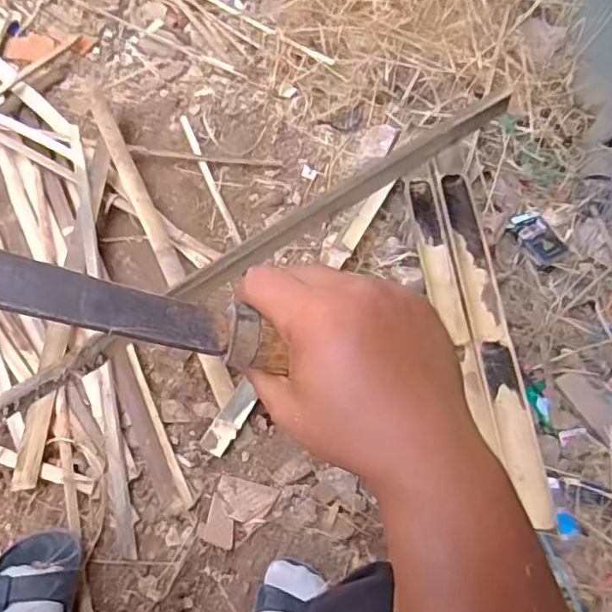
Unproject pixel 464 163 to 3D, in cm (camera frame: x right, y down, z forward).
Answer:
(29.8, -26.3, 119.0)

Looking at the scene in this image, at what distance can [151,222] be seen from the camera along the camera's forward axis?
1049 mm

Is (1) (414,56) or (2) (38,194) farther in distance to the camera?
(1) (414,56)

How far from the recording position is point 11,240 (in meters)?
1.03

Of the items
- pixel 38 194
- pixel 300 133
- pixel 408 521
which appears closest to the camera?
pixel 408 521

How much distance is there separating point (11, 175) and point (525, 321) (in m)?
0.93

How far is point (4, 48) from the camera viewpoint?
50.84 inches

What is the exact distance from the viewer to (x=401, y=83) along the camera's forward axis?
134.6 centimetres

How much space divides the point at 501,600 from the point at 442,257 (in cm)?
85.8

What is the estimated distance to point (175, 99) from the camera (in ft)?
4.25

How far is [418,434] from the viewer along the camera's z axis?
26.6 centimetres

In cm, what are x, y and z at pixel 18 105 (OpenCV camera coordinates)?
(-55.9, -38.4, 120.6)

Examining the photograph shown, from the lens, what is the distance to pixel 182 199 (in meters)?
1.17

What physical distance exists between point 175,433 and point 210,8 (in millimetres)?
1015

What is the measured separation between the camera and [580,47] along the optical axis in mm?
1455

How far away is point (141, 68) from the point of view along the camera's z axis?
133.6 cm

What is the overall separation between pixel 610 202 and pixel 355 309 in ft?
3.50

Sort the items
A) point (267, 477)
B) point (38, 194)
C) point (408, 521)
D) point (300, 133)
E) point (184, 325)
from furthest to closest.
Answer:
1. point (300, 133)
2. point (38, 194)
3. point (267, 477)
4. point (184, 325)
5. point (408, 521)

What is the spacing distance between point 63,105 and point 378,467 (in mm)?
1219

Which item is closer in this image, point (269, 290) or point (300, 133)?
point (269, 290)

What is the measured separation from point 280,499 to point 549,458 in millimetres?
413

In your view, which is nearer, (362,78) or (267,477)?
(267,477)

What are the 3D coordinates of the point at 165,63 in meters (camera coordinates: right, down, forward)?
(-0.302, -0.512, 1.349)
